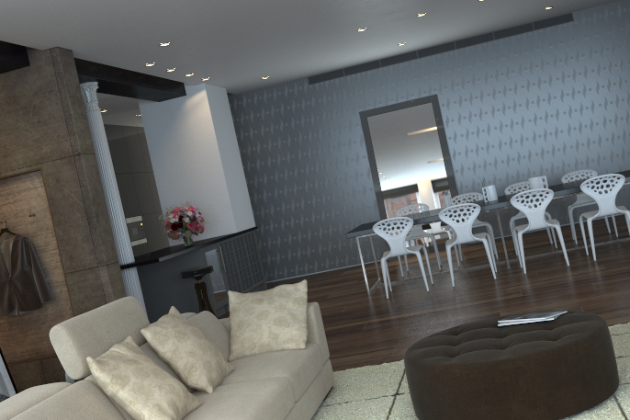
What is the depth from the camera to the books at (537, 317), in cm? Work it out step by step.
Edge pixels: (498, 320), (567, 312)
True size across the view ≈ 37.9 cm
Size in the image = √((567 - 498)² + (320 - 312)²) = 69 px
Focal length ≈ 810 px
Distance = focal length × true size / size in the image = 810 × 37.9 / 69 = 444.9 cm
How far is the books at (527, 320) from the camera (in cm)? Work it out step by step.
Edge pixels: (497, 321), (566, 313)
True size across the view ≈ 37.5 cm
Size in the image = √((566 - 497)² + (321 - 313)²) = 69 px
Distance = focal length × true size / size in the image = 810 × 37.5 / 69 = 440.2 cm
